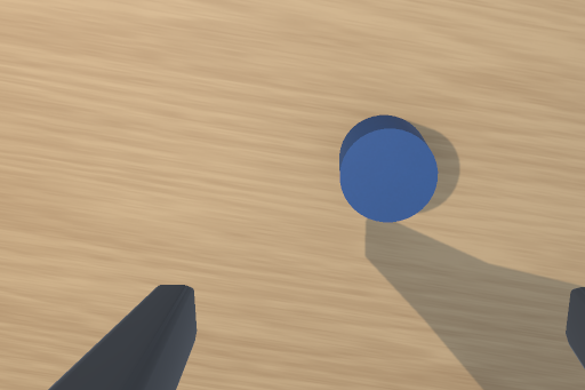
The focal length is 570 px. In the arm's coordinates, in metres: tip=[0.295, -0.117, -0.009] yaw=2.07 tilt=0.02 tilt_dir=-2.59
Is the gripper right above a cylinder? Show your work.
Cylinder: pixel (386, 169)
Spot straight below the gripper: (364, 193)
Offset right in the picture ≈ 0.008 m
Offset up in the picture ≈ 0.008 m
Picture right, in the arm's axes = (cos(yaw), sin(yaw)) = (cos(2.07), sin(2.07)) = (-0.479, 0.878)
Picture up, in the arm's axes = (-sin(yaw), cos(yaw)) = (-0.878, -0.479)
Move = offset right * picture right + offset up * picture up = 0.008 * (-0.479, 0.878) + 0.008 * (-0.878, -0.479) = (-0.011, 0.003) m
Target = tip + move = (0.295, -0.117) + (-0.011, 0.003) = (0.284, -0.114) m
Length of the move = sqrt((-0.011)^2 + 0.003^2) = 0.011 m
Lined up (within 0.02 m)? 0.011 < 0.02, so yes
